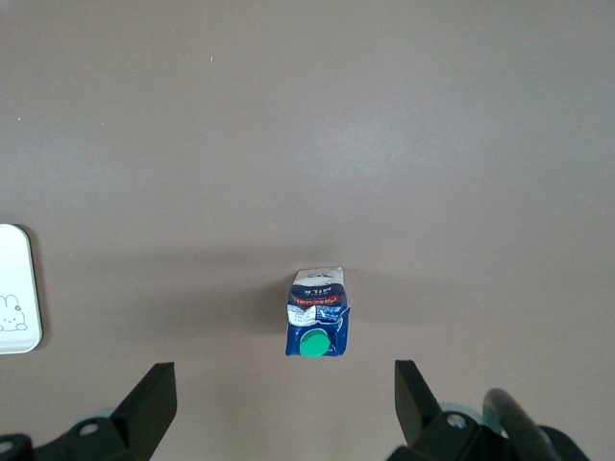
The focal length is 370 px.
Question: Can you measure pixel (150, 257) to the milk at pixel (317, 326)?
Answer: Close to 344 mm.

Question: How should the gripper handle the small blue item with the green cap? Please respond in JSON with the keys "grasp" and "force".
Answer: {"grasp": "close the jaws on its opposite sides", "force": "gentle"}

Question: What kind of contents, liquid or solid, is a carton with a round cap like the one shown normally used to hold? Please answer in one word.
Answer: Liquid

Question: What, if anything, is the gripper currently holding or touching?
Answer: Nothing at all

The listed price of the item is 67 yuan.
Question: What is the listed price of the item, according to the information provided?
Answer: 67 yuan

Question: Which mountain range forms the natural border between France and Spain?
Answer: The Pyrenees form the natural border between France and Spain.

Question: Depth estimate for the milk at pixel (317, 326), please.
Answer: Roughly 418 mm.

